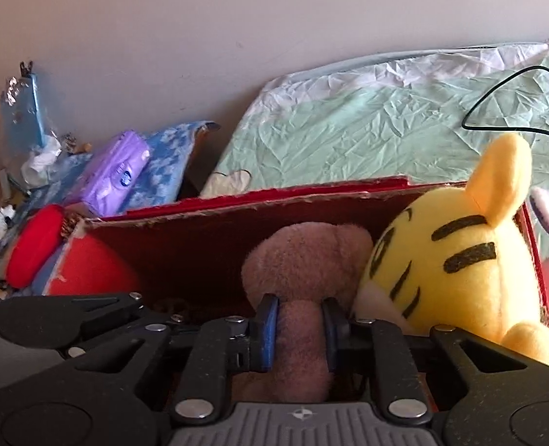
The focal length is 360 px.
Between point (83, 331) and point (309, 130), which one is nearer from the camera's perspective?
point (83, 331)

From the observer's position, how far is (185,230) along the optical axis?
0.23 meters

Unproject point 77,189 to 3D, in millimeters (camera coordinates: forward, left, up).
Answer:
(513, 312, 51)

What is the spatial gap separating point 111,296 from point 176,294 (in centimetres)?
14.8

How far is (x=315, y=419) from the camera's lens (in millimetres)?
53

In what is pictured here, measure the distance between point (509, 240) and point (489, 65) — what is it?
41.1 cm

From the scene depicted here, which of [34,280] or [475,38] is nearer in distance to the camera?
[475,38]

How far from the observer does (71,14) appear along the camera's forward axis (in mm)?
571

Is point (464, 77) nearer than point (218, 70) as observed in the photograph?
Yes

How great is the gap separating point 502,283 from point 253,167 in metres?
0.37

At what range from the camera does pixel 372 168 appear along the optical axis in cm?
36.2

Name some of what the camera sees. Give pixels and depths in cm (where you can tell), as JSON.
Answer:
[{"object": "red cardboard box", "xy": [206, 238], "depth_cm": 22.8}, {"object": "yellow tiger", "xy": [450, 282], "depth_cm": 10.0}, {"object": "brown bear", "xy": [304, 267]}, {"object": "purple pack", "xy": [116, 175], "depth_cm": 53.1}, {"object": "crumpled pale green sheet", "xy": [377, 126], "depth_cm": 40.2}]

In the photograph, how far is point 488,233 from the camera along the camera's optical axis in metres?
0.10

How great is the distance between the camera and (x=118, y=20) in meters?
0.57

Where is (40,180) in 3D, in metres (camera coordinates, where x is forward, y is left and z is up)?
(0.791, 0.603, 0.103)

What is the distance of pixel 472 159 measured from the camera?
31.4cm

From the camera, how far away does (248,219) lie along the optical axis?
0.662 ft

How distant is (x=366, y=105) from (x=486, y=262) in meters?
0.38
